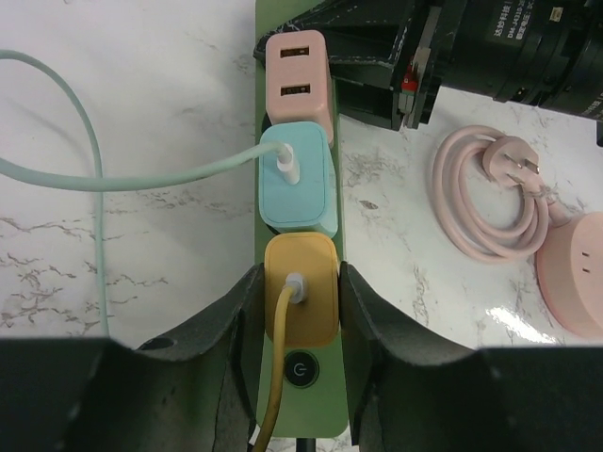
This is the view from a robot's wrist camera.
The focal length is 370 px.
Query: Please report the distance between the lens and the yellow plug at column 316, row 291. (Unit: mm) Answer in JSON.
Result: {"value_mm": 135}
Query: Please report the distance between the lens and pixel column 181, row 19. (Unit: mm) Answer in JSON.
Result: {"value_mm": 233}
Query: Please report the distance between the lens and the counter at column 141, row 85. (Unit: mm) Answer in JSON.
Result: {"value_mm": 214}
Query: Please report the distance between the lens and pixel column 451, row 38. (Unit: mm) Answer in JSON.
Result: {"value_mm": 172}
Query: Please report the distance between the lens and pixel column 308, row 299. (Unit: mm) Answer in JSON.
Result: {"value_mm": 135}
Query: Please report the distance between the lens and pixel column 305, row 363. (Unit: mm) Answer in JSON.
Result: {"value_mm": 168}
